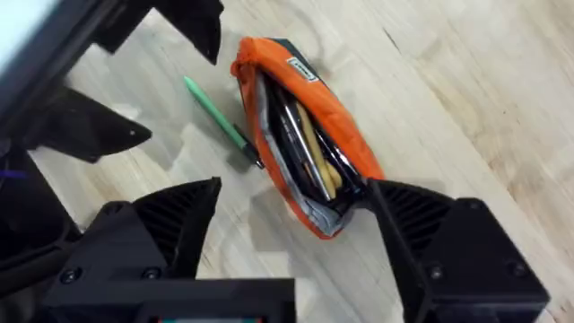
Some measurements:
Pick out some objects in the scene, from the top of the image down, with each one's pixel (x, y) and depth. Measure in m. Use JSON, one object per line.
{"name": "green pen", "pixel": [232, 131], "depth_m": 0.395}
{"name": "orange pencil case", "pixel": [312, 149], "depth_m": 0.357}
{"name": "silver pen", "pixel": [315, 172], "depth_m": 0.356}

